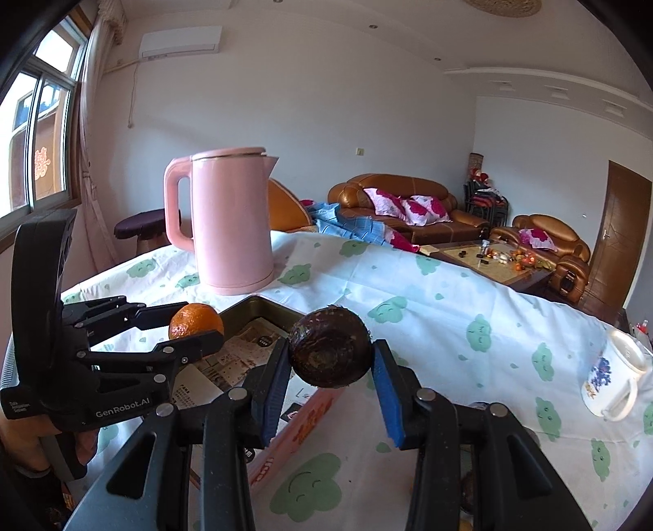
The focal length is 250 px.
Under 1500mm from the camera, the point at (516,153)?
Nope.

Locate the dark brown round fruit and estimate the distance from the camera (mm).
(330,353), 108mm

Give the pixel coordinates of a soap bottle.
No soap bottle in this image.

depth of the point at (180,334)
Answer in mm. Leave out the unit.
159

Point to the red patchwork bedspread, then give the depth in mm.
Not in this picture.

